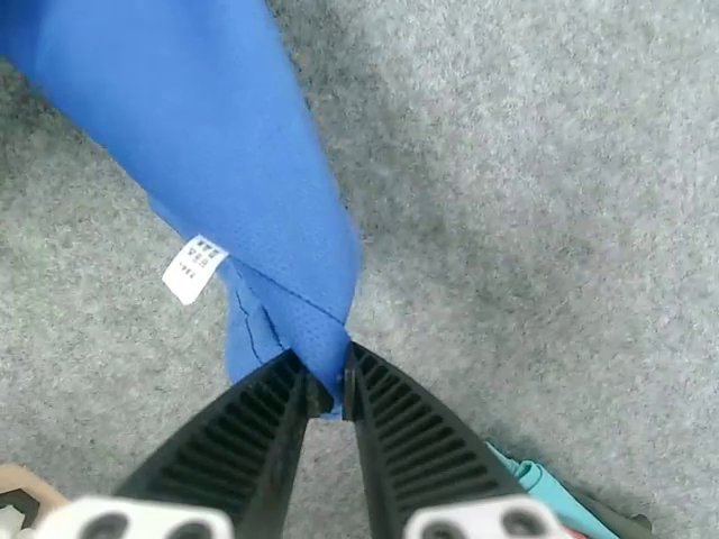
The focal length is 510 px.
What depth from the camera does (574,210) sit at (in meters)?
0.29

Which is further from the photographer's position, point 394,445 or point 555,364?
point 555,364

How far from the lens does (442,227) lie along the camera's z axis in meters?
0.28

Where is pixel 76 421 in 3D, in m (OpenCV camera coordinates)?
(-0.147, 0.076, 0.255)

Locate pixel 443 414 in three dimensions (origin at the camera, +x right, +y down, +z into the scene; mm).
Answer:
(15, 29, 101)

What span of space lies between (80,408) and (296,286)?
7.43 inches

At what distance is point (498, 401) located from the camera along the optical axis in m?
0.30

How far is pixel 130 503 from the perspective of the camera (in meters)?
0.07

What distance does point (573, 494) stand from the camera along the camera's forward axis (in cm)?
30.0

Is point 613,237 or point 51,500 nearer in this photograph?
point 51,500

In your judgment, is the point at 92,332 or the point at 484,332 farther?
the point at 484,332

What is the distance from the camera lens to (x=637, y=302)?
1.025 feet

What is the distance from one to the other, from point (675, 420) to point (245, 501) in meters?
0.34

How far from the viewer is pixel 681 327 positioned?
12.67 inches

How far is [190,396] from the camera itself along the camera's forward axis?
0.867 ft

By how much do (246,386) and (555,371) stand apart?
9.68 inches

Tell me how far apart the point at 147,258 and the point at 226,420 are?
0.17m

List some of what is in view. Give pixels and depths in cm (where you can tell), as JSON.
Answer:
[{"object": "blue shirt", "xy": [224, 135]}, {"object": "small white label", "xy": [192, 266]}, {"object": "teal cloth", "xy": [540, 482], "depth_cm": 27.1}]
